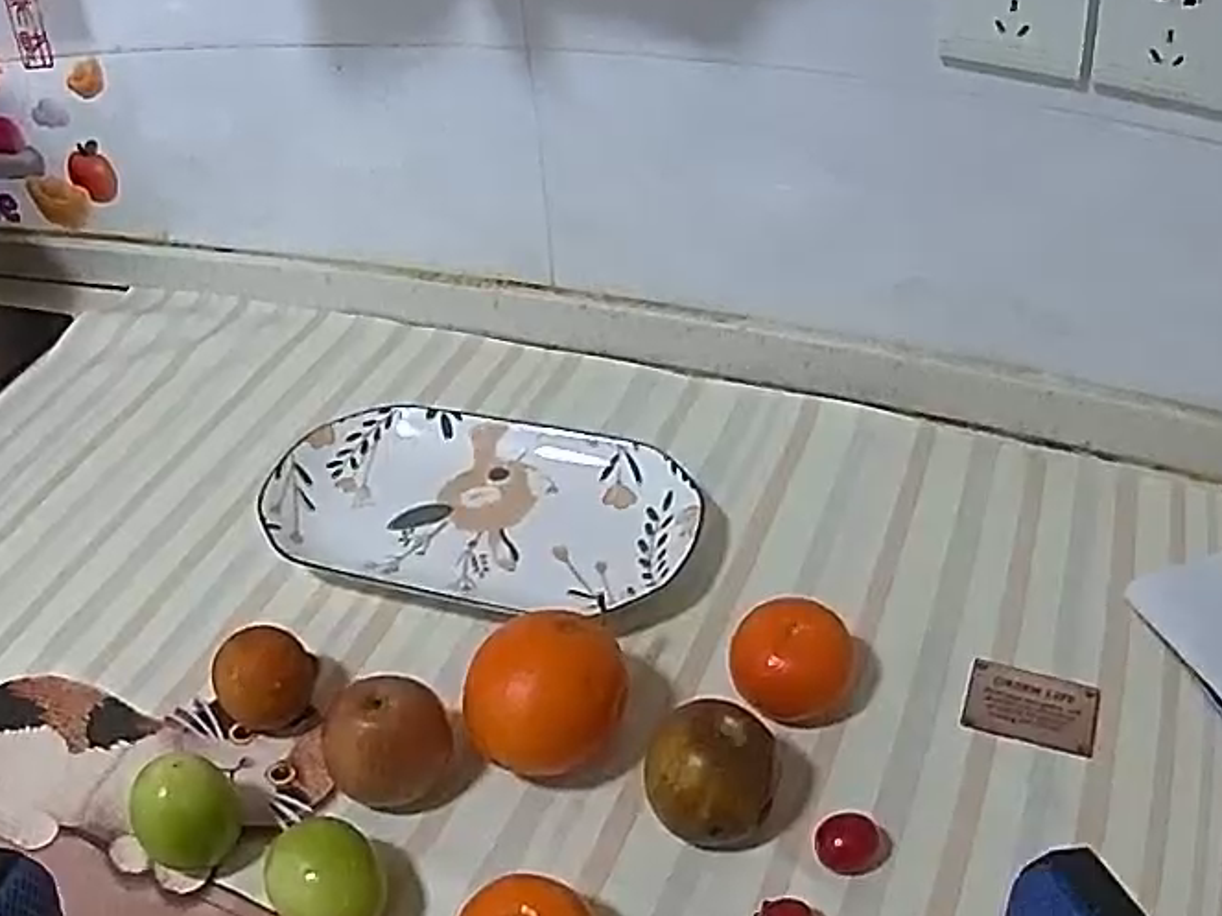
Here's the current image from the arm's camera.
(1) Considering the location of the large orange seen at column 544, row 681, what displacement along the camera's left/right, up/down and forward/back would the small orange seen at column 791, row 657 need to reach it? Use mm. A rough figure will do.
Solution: 126 millimetres to the left, then 11 millimetres down, then 2 millimetres back
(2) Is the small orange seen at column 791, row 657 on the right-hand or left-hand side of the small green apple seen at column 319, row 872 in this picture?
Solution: right
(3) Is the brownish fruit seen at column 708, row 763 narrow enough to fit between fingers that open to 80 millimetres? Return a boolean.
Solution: true
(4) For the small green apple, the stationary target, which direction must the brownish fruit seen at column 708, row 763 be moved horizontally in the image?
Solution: left
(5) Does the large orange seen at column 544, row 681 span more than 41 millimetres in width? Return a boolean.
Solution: true
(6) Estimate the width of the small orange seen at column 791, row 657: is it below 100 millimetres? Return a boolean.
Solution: true
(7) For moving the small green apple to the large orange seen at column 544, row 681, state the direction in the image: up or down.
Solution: up
